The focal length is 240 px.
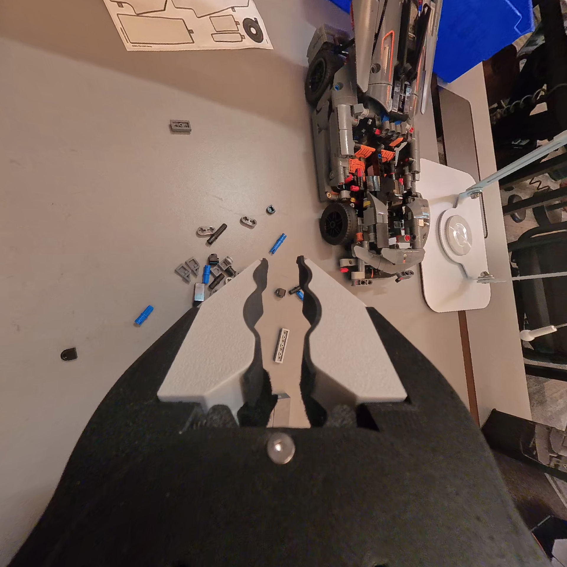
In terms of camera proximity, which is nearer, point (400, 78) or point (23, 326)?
point (23, 326)

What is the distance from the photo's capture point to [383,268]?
251mm

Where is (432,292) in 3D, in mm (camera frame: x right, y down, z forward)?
(208, 12, 332)

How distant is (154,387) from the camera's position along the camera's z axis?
0.065 metres

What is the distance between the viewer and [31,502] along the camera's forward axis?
0.150 metres

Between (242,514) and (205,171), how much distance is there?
0.775ft

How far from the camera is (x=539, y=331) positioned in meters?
0.223

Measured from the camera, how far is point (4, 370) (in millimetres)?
151

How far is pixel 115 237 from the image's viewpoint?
0.184 metres

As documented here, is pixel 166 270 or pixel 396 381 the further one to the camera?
pixel 166 270

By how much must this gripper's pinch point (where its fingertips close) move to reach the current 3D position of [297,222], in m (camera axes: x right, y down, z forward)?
(0.015, -0.051, 0.103)

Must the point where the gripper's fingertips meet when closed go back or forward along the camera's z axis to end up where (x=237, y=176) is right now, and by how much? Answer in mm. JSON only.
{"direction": "forward", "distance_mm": 78}

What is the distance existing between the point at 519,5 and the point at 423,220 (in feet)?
1.206

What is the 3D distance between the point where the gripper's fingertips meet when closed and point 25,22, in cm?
25.7

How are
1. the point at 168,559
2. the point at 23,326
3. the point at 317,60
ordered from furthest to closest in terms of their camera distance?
the point at 317,60 → the point at 23,326 → the point at 168,559

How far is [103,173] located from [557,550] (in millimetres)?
599

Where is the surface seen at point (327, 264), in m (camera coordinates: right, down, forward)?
(0.050, -0.021, 0.266)

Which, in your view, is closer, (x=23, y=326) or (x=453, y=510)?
(x=453, y=510)

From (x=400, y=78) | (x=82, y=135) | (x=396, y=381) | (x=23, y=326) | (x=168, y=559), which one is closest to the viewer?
(x=168, y=559)

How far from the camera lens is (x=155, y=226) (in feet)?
0.643

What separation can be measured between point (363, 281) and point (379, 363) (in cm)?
20.5

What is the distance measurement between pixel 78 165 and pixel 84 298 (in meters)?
0.100

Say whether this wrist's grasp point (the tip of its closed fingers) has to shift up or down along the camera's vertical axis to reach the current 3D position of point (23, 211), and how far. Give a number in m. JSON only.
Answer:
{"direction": "up", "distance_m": 0.034}

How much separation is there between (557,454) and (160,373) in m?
0.459

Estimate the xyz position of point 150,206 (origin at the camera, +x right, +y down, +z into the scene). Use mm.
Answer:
(-109, -64, 196)

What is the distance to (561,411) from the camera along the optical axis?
6.746 ft

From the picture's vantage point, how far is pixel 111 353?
175 mm
